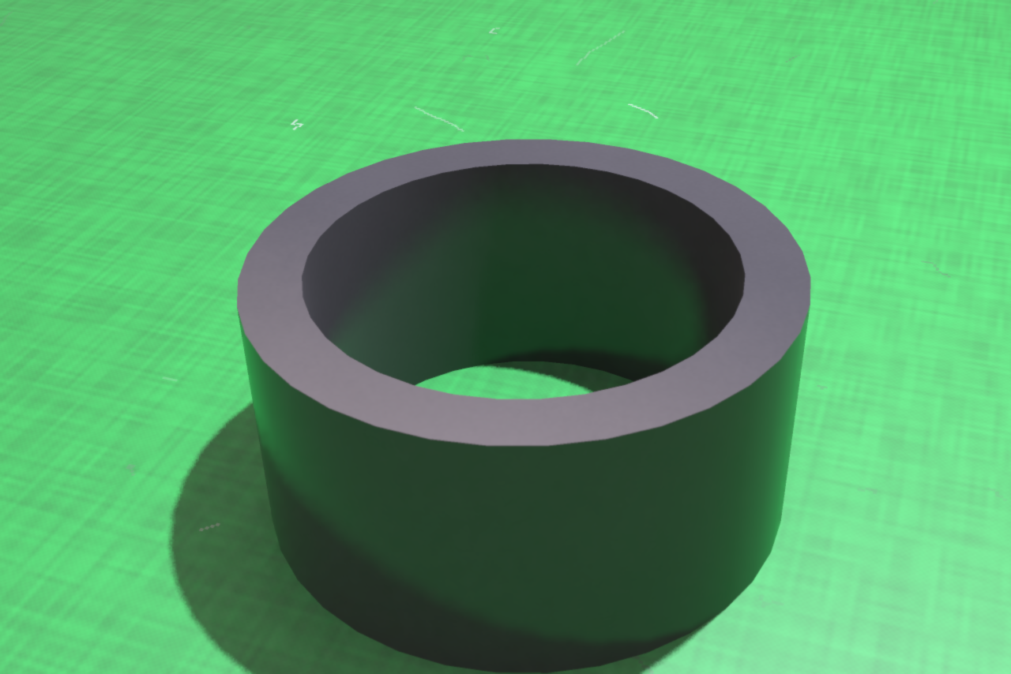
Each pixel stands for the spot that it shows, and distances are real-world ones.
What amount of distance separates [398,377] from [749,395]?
0.316ft

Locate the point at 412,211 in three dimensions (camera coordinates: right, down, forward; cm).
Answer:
(-1.8, -2.5, 25.4)

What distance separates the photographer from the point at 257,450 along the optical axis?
0.854 ft

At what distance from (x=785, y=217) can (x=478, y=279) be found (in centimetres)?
10.1

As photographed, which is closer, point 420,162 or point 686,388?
point 686,388

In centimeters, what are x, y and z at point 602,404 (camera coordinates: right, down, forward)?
(1.4, 1.0, 19.2)

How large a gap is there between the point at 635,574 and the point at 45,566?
0.354 feet

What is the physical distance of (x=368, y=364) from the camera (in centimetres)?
26.3

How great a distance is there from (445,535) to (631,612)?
34 millimetres

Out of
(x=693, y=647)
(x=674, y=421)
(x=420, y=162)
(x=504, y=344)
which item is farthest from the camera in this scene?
(x=504, y=344)

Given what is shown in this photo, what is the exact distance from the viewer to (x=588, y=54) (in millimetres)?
422

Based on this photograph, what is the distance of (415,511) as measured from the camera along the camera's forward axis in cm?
19.6

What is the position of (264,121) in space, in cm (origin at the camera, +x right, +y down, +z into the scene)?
(-7.1, -6.4, 38.5)

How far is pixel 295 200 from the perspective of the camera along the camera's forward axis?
0.34 meters

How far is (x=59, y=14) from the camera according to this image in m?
0.46

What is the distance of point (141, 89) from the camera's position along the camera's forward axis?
40.6cm

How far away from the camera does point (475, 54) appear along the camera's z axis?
16.70 inches

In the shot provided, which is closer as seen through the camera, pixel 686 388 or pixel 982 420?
pixel 686 388

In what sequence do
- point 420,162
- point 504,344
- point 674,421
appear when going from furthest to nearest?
point 504,344
point 420,162
point 674,421

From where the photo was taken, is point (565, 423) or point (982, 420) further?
point (982, 420)

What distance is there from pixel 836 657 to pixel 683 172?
9.5 cm

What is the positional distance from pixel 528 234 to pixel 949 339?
9.8cm

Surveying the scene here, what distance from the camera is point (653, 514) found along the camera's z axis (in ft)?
0.65
